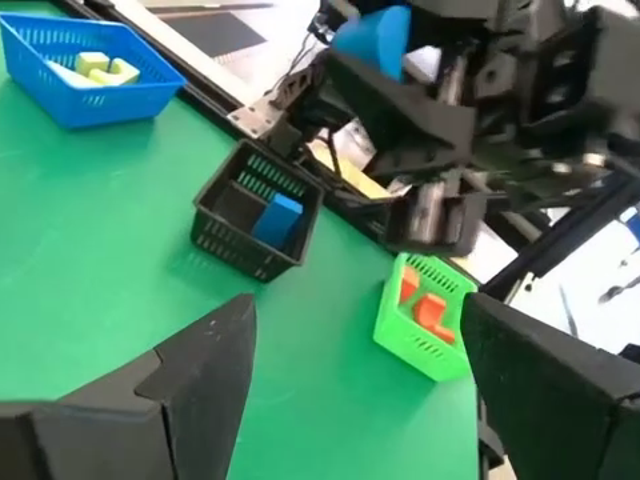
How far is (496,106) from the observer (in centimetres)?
21.3

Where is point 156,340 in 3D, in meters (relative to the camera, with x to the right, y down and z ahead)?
(-0.125, 0.077, 0.329)

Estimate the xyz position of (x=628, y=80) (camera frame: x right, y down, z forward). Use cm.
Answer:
(12.7, -6.6, 17.7)

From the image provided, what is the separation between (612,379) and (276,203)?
0.385 meters

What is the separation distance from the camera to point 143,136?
0.489 m

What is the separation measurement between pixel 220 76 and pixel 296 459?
22.21 inches

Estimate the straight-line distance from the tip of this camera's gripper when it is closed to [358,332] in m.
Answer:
0.360

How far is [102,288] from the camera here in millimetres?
333

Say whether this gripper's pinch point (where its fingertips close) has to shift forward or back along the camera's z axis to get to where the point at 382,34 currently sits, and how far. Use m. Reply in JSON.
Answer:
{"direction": "forward", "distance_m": 0.086}

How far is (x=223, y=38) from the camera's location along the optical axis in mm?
3021

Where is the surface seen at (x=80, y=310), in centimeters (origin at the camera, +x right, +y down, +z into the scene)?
(-17.5, 5.1, 31.3)

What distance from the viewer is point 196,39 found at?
9.135 feet

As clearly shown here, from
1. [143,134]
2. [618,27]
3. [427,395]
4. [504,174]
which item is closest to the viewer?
[618,27]

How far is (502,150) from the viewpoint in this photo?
0.212m

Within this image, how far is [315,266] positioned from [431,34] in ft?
1.058

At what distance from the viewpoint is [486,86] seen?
0.214 meters

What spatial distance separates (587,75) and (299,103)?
42.2 cm

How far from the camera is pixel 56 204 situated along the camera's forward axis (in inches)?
14.32

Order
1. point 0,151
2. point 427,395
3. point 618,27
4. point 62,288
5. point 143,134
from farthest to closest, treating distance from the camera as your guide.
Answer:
point 143,134 > point 427,395 > point 0,151 > point 62,288 > point 618,27

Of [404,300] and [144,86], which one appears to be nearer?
[144,86]

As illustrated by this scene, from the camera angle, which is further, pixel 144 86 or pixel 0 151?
pixel 144 86

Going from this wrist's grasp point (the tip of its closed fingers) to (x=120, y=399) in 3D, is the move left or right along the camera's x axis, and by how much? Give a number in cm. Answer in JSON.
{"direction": "left", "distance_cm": 3.7}

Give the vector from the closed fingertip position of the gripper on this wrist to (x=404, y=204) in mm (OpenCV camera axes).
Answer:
(34, -39, 116)

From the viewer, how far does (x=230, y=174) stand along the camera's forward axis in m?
0.489

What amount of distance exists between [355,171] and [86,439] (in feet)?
2.246

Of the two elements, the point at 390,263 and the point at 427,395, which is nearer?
the point at 427,395

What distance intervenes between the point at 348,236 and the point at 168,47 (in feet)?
1.292
